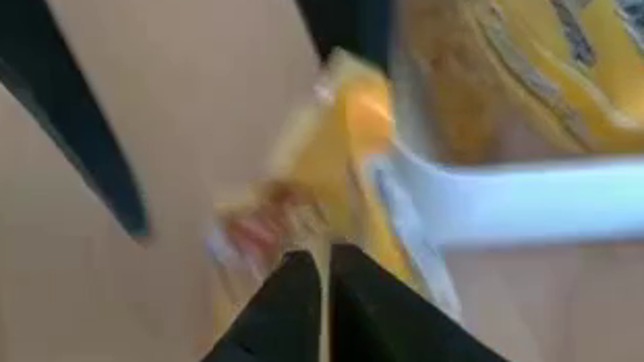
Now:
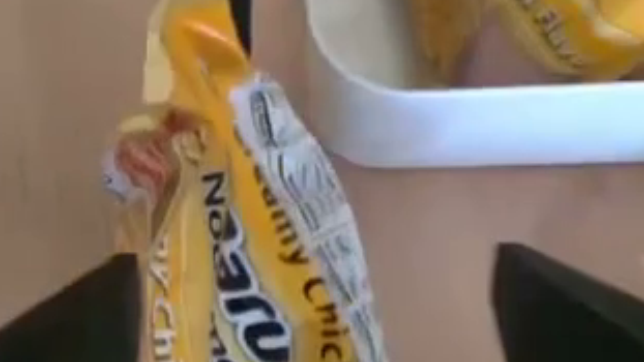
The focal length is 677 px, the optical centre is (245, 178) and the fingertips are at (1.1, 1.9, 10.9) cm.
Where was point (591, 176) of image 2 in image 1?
[603, 249]
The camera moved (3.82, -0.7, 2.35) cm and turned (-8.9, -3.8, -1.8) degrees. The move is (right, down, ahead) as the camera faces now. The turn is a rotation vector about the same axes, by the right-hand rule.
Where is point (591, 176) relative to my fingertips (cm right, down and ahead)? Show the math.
In image 1: (603, 249)
Lens distortion: small
Without the rotation = (603, 249) rotated by (8.9, 3.8, 1.8) degrees = (660, 157)
Shift in x = 660 - 591 = 69 px
Pixels from centre = 660 - 245 = 415 px
Depth = (focal length × move right - pixels from centre × move ahead) / shift = (677 × 3.82 - 415 × 2.35) / 69 = (2586.14 - 975.25) / 69 = 1610.89 / 69 = 23.3 cm
Right of the camera = (x - centre x) × depth / focal length = (591 - 245) × 23.3 / 677 = 11.9 cm
Down from the camera = (y - centre y) × depth / focal length = (176 - 178) × 23.3 / 677 = -0.1 cm
Offset = (right, down, depth) - fingertips = (11.9, -0.1, 23.3) - (1.1, 1.9, 10.9) = (10.8, -2.0, 12.4) cm
Between the fingers? no
